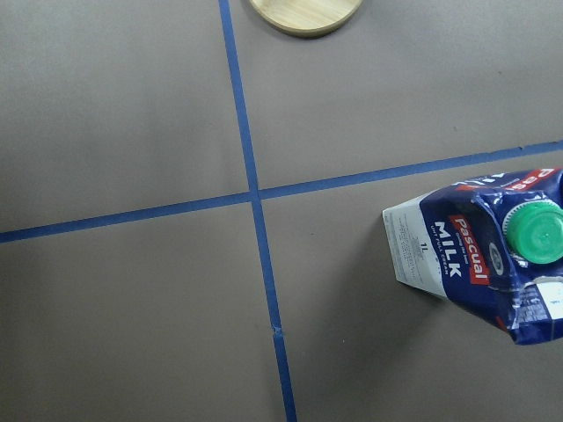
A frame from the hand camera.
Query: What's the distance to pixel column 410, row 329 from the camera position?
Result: 39.4 cm
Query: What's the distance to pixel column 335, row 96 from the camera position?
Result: 40.3 cm
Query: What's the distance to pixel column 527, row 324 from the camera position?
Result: 20.6 cm
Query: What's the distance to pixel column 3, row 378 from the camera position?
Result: 39.6 cm
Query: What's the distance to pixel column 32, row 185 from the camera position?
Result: 40.2 cm
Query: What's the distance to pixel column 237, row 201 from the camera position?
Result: 40.1 cm
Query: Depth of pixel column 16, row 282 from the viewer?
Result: 39.9 cm
